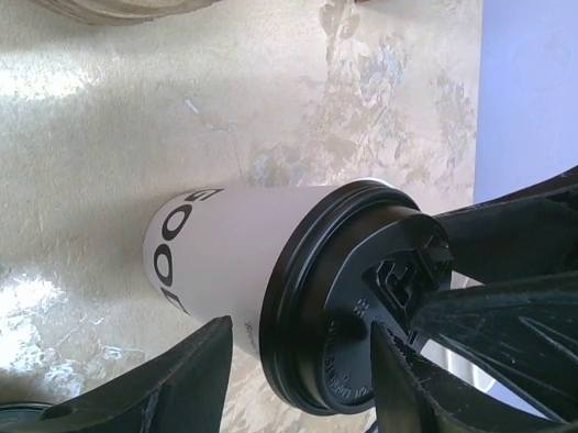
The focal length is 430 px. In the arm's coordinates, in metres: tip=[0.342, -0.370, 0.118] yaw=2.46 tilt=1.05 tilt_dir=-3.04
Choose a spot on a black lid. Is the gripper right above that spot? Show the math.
Black lid: pixel (356, 265)
Spot straight below the gripper: (299, 329)
Gap right in the picture ≈ 0.002 m
Gap up in the picture ≈ 0.025 m
Picture right, in the arm's axes = (cos(yaw), sin(yaw)) = (cos(2.46), sin(2.46)) = (-0.777, 0.630)
Picture up, in the arm's axes = (-sin(yaw), cos(yaw)) = (-0.630, -0.777)
Move = gap right × picture right + gap up × picture up = 0.002 × (-0.777, 0.630) + 0.025 × (-0.630, -0.777) = (-0.017, -0.018) m
Target = tip + move = (0.342, -0.370) + (-0.017, -0.018) = (0.325, -0.388) m
Distance to move = √((-0.017)² + (-0.018)²) = 0.025 m
Lined up (within 0.02 m)? 0.025 ≥ 0.02, so no
